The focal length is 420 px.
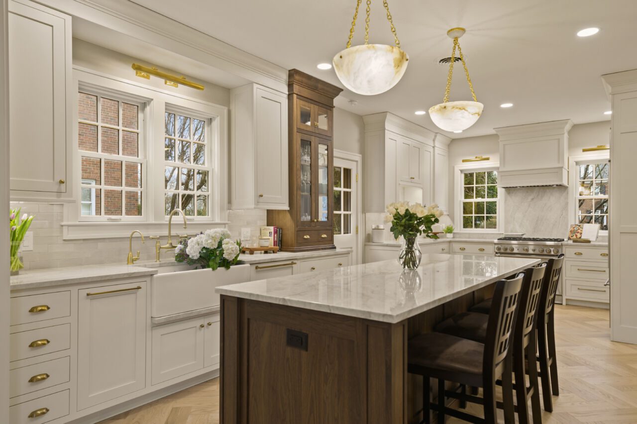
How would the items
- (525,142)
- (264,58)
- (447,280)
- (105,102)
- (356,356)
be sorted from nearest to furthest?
(356,356)
(447,280)
(105,102)
(264,58)
(525,142)

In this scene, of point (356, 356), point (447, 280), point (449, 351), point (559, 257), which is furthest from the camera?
point (559, 257)

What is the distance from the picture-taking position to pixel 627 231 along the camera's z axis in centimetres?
423

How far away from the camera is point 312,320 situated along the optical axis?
5.61 ft

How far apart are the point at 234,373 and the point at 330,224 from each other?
2959 millimetres

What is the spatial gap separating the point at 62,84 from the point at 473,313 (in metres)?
2.92

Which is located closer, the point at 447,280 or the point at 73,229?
the point at 447,280

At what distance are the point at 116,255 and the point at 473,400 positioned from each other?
2659 mm

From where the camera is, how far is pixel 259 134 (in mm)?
4016

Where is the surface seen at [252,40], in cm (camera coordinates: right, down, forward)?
(-56, -144, 353)

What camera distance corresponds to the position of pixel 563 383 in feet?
10.6

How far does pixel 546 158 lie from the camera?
6285 mm

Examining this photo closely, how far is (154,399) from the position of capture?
2.89 m

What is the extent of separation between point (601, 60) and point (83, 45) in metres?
4.46

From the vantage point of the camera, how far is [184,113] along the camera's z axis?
3.89m

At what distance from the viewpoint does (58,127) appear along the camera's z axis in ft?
8.50

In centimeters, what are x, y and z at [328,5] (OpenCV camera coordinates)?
(7, -145, 296)

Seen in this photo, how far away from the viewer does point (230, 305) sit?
200 centimetres

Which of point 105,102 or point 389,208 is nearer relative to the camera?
point 389,208

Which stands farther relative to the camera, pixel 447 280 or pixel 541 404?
pixel 541 404

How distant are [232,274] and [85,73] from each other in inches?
72.7

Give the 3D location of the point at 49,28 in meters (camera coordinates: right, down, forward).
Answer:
(-1.64, -1.11, 2.56)

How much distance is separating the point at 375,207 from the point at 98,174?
3.65m
